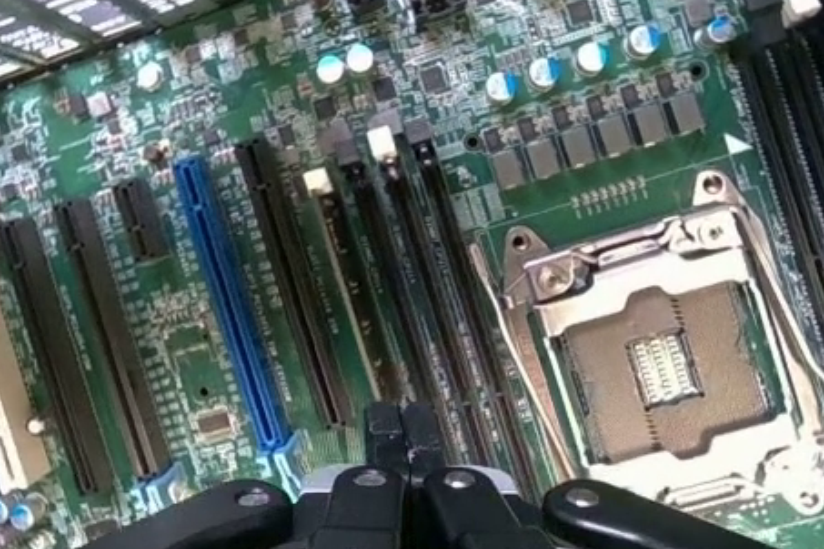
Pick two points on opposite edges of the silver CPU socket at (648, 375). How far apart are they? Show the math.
True size ≈ 7.2 cm
Edges: (554, 410), (795, 323)
Size in the image = √((795 - 554)² + (410 - 323)²) = 256 px
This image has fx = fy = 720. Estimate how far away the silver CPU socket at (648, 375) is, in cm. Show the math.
Depth = focal length × true size / size in the image = 720 × 7.2 / 256 = 20.2 cm
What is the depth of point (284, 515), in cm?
10.2
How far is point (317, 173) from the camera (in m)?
0.20
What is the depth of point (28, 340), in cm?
23.3
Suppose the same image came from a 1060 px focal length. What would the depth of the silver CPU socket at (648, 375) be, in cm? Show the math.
Depth = focal length × true size / size in the image = 1060 × 7.2 / 256 = 29.8 cm
